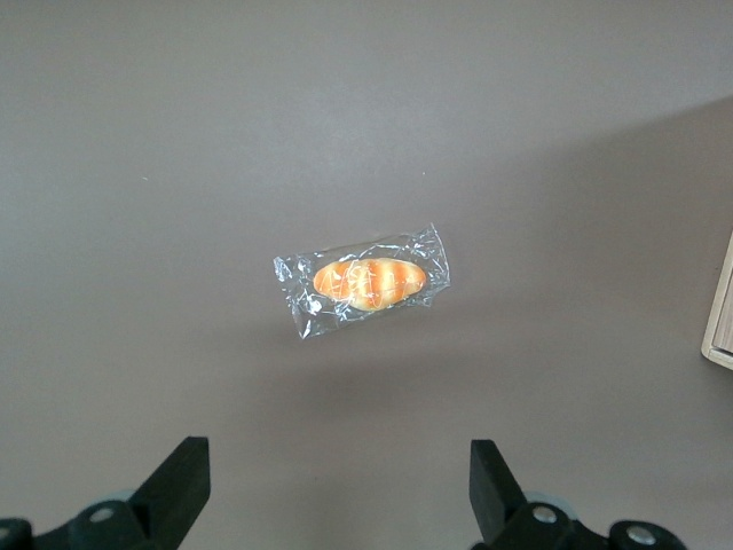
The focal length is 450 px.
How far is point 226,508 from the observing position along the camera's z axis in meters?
0.582

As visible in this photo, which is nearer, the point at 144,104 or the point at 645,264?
the point at 144,104

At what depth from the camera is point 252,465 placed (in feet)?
1.884

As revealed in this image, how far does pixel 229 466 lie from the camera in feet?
1.883

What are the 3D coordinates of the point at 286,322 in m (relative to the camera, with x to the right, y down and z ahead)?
(-0.102, 0.051, 0.548)

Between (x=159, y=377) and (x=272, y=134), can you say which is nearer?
(x=272, y=134)

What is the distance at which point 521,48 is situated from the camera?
20.06 inches

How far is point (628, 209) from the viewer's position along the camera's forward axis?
539 mm

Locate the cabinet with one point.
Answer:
(722, 327)

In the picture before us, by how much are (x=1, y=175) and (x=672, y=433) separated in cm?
89.4

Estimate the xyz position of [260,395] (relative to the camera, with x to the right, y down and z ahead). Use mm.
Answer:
(-138, 145, 561)

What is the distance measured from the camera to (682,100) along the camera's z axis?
52.1 cm

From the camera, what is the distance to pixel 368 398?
56.3cm

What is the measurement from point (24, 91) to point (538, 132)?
598mm

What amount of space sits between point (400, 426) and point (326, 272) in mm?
221

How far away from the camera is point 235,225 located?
534 millimetres

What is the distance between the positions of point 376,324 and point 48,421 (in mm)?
438
